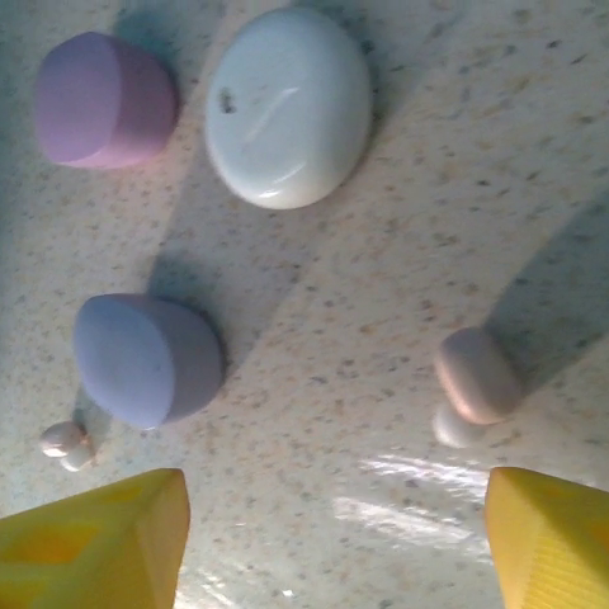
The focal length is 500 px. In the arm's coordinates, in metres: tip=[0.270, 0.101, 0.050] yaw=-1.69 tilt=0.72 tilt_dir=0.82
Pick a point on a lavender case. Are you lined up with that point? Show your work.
Lavender case: at (146, 359)
Where the gripper would land if lowered vertically: (429, 436)
Gap right in the image ≈ -0.081 m
Gap up in the image ≈ 0.017 m
Image right, in the arm's axes = (cos(yaw), sin(yaw)) = (cos(-1.69), sin(-1.69)) = (-0.119, -0.993)
Image up, in the arm's axes = (-sin(yaw), cos(yaw)) = (0.993, -0.119)
Move = gap right × image right + gap up × image up = -0.081 × (-0.119, -0.993) + 0.017 × (0.993, -0.119) = (0.027, 0.078) m
Goal = tip + move = (0.270, 0.101) + (0.027, 0.078) = (0.297, 0.179) m
Distance to move = √(0.027² + 0.078²) = 0.083 m
Lined up (within 0.02 m)? 0.083 ≥ 0.02, so no
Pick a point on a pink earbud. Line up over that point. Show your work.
Pink earbud: at (478, 381)
Where the gripper would land if lowered vertically: (429, 436)
Gap right in the image ≈ 0.017 m
Gap up in the image ≈ 0.018 m
Image right, in the arm's axes = (cos(yaw), sin(yaw)) = (cos(-1.69), sin(-1.69)) = (-0.119, -0.993)
Image up, in the arm's axes = (-sin(yaw), cos(yaw)) = (0.993, -0.119)
Move = gap right × image right + gap up × image up = 0.017 × (-0.119, -0.993) + 0.018 × (0.993, -0.119) = (0.016, -0.019) m
Goal = tip + move = (0.270, 0.101) + (0.016, -0.019) = (0.286, 0.082) m
Distance to move = √(0.016² + (-0.019)²) = 0.025 m
Already lined up (within 0.02 m)? 0.025 ≥ 0.02, so no
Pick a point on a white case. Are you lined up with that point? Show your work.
White case: at (289, 108)
Where the gripper would land if lowered vertically: (429, 436)
Gap right in the image ≈ -0.025 m
Gap up in the image ≈ 0.081 m
Image right, in the arm's axes = (cos(yaw), sin(yaw)) = (cos(-1.69), sin(-1.69)) = (-0.119, -0.993)
Image up, in the arm's axes = (-sin(yaw), cos(yaw)) = (0.993, -0.119)
Move = gap right × image right + gap up × image up = -0.025 × (-0.119, -0.993) + 0.081 × (0.993, -0.119) = (0.083, 0.015) m
Goal = tip + move = (0.270, 0.101) + (0.083, 0.015) = (0.353, 0.116) m
Distance to move = √(0.083² + 0.015²) = 0.084 m
Lined up (within 0.02 m)? 0.084 ≥ 0.02, so no
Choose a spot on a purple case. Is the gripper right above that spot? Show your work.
Purple case: at (103, 99)
Where the gripper would land if lowered vertically: (429, 436)
Gap right in the image ≈ -0.097 m
Gap up in the image ≈ 0.097 m
Image right, in the arm's axes = (cos(yaw), sin(yaw)) = (cos(-1.69), sin(-1.69)) = (-0.119, -0.993)
Image up, in the arm's axes = (-sin(yaw), cos(yaw)) = (0.993, -0.119)
Move = gap right × image right + gap up × image up = -0.097 × (-0.119, -0.993) + 0.097 × (0.993, -0.119) = (0.108, 0.085) m
Goal = tip + move = (0.270, 0.101) + (0.108, 0.085) = (0.378, 0.186) m
Distance to move = √(0.108² + 0.085²) = 0.137 m
Lined up (within 0.02 m)? 0.137 ≥ 0.02, so no
